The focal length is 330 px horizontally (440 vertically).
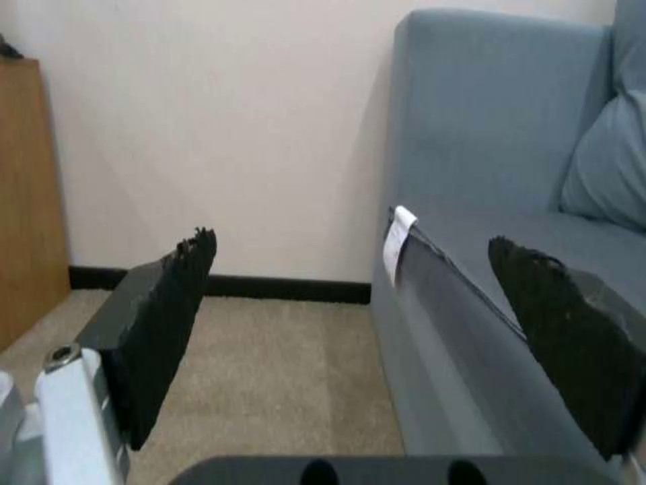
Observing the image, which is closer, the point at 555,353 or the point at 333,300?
the point at 555,353

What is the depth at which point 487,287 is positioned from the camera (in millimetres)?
325

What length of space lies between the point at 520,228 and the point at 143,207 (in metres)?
0.877

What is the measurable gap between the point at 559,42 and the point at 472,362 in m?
0.632

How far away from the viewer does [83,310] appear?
0.837 metres

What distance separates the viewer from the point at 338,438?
601 mm

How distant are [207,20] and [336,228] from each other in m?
0.505

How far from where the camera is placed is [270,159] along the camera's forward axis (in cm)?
87.0

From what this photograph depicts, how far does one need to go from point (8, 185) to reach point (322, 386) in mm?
740

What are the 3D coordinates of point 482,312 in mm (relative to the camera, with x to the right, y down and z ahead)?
(151, 50, 313)

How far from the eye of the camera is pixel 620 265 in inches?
16.47

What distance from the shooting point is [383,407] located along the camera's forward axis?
2.206 ft

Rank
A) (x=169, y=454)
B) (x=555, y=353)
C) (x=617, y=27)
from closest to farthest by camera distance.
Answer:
1. (x=555, y=353)
2. (x=169, y=454)
3. (x=617, y=27)

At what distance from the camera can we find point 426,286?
0.440 meters

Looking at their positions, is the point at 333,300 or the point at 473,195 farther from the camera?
the point at 333,300

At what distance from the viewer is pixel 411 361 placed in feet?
1.600

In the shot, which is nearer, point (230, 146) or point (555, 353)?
point (555, 353)

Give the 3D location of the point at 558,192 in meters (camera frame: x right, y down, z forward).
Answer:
(0.508, -0.083, 0.708)

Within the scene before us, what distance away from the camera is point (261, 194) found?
0.892 m

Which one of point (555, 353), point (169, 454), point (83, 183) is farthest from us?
point (83, 183)

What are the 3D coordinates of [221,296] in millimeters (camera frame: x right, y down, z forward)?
(-297, 115, 945)

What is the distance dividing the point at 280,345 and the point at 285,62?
1.717 feet

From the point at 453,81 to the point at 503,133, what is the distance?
0.137m
